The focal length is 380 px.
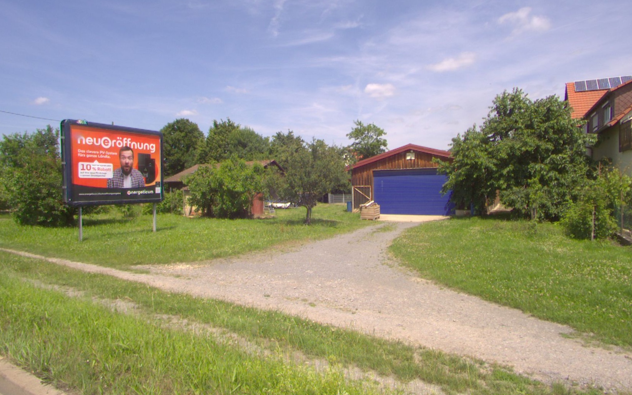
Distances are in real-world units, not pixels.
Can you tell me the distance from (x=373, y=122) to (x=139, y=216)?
1799 inches

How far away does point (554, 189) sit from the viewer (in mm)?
18252

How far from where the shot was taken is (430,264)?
912cm

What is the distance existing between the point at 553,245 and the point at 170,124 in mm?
58426

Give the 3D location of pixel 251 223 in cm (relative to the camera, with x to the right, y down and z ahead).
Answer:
(-331, 129, 1943)

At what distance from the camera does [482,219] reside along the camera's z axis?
69.9ft

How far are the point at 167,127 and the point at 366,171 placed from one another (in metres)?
42.3

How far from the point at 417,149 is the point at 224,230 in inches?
639

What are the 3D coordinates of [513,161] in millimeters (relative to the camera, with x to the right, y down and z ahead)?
(10025, -1772, 19275)

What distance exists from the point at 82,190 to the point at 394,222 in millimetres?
16925

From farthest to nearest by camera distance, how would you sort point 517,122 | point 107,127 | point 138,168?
point 517,122 > point 138,168 > point 107,127

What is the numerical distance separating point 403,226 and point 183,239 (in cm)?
1243

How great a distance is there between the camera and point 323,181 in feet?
62.2

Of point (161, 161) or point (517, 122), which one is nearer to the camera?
point (161, 161)

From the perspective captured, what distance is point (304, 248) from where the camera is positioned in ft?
42.3

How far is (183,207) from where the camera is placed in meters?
27.5

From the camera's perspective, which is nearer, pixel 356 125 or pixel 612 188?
pixel 612 188

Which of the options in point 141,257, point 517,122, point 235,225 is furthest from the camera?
point 517,122

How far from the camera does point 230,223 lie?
1889 cm

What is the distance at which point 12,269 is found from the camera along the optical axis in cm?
757

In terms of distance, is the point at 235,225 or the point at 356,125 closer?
the point at 235,225

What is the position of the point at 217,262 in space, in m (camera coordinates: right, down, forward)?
(-2.73, 1.72, 10.45)

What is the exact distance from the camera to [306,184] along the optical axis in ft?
59.3
